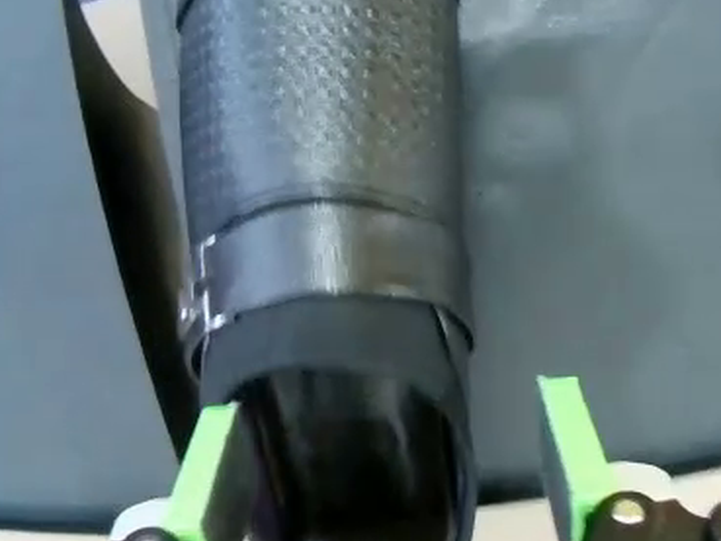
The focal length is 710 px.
### What's the z-distance of the shiny black leather loafer located at (319, 194) from the camera? [centimetres]
15.6 centimetres.

### What's the z-distance of the point at (141, 434) from the camera? [centimetres]
27.3 centimetres.

### What's the z-distance of the point at (690, 295) from the camera? [centimetres]
23.9 centimetres.

### What's the z-distance of the point at (637, 391) from the camera? [centimetres]
25.3 centimetres.

### What's the z-distance of the point at (698, 459) from the camera? [centimetres]
26.0 centimetres.

### What's the z-distance of the point at (61, 342) from the camera? [centimetres]
26.5 centimetres.

